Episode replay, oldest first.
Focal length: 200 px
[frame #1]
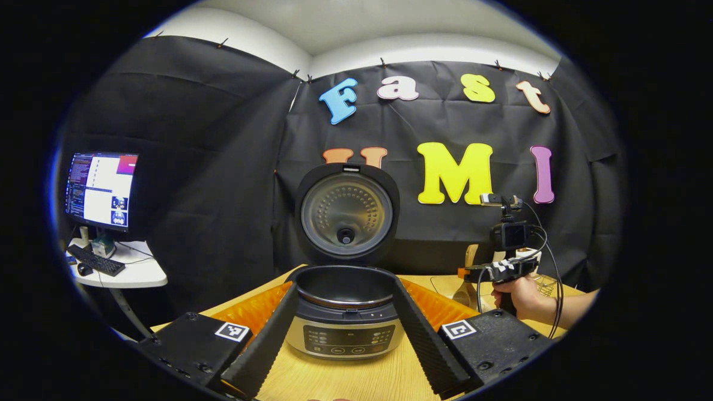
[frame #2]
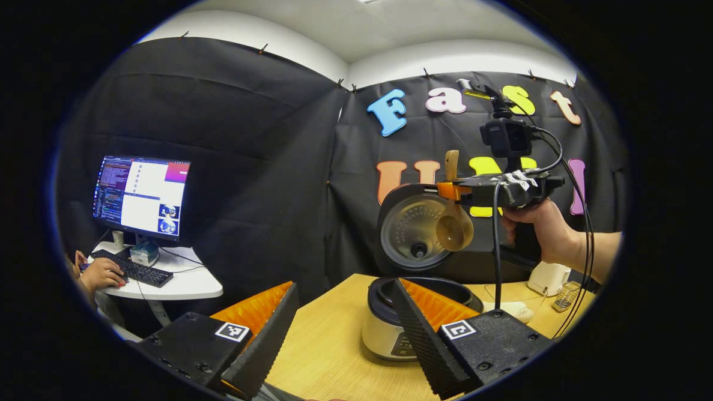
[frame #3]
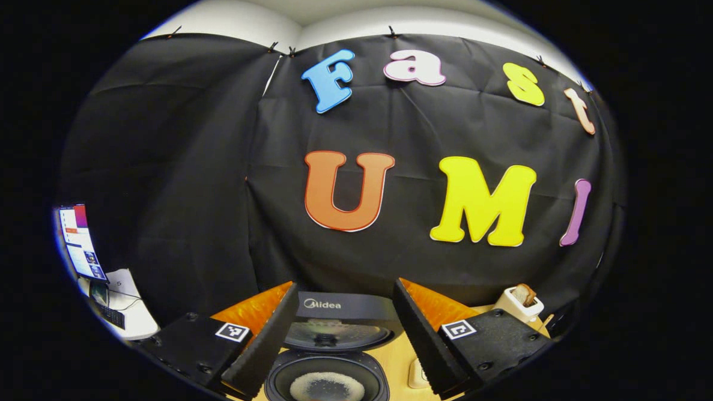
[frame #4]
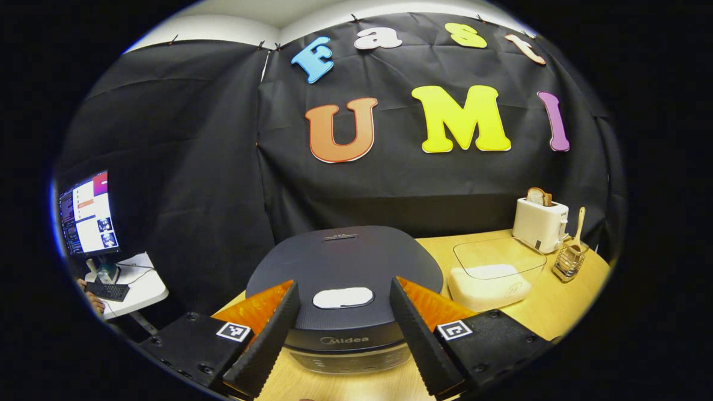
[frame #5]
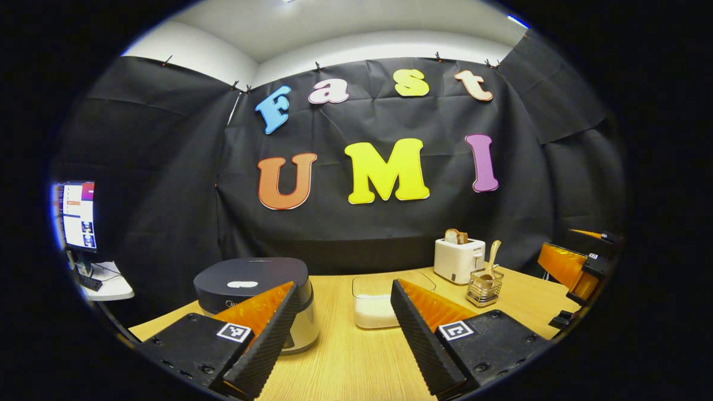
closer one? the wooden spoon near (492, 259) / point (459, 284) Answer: the wooden spoon near (492, 259)
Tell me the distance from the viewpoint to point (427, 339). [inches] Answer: 2.4 inches
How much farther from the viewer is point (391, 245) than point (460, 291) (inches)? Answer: 11.5 inches
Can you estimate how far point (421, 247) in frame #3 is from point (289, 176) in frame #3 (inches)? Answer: 21.6 inches
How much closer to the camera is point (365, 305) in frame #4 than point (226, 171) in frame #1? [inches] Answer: 23.9 inches
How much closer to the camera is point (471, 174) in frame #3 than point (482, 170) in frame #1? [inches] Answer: 6.3 inches
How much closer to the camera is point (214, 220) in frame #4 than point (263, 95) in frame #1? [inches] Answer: 7.7 inches
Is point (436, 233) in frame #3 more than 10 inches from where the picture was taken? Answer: yes
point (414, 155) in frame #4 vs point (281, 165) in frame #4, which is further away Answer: point (281, 165) in frame #4
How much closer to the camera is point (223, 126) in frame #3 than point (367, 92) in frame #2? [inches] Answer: 21.5 inches
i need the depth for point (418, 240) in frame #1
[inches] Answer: 27.9 inches
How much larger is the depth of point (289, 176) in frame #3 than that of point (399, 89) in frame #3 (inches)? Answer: 5.9 inches
